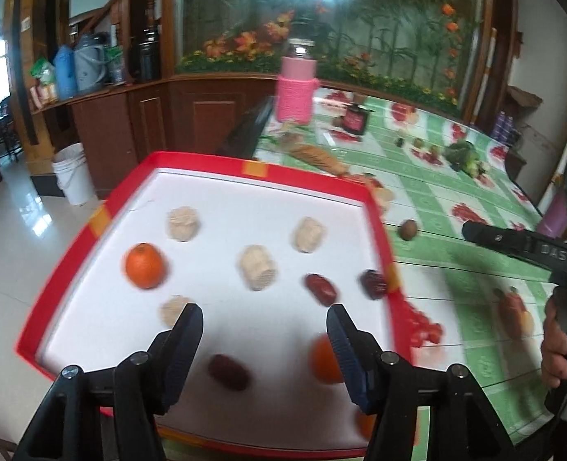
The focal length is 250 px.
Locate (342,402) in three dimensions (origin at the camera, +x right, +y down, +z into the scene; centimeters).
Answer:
(4.0, 11.0, 13.3)

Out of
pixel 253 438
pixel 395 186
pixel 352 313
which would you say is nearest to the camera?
pixel 253 438

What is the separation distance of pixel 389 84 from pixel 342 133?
3.383 feet

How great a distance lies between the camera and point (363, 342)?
0.08m

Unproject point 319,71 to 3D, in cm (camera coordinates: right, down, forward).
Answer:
(20.8, -85.5, 116.4)

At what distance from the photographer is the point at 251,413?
120 millimetres

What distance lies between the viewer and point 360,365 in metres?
0.07

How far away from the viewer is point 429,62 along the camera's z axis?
3.503 ft

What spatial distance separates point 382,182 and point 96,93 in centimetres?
142.2

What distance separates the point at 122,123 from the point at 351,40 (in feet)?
4.26

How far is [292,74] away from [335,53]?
97.5cm

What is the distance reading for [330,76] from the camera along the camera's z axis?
1172mm

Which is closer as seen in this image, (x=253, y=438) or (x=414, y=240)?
(x=253, y=438)

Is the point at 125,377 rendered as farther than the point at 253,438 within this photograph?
No

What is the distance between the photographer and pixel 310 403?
0.13m

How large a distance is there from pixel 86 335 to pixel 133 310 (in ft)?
0.14

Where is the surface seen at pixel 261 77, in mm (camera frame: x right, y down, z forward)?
(-96, -774, 1106)

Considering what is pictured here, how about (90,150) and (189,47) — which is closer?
(189,47)

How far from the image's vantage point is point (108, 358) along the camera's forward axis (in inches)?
4.78

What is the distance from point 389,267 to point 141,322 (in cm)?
20.1

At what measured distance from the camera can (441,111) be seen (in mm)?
1207

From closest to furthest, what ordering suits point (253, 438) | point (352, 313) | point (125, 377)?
point (125, 377) → point (253, 438) → point (352, 313)

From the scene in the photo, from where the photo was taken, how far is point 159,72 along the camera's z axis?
41.00 inches
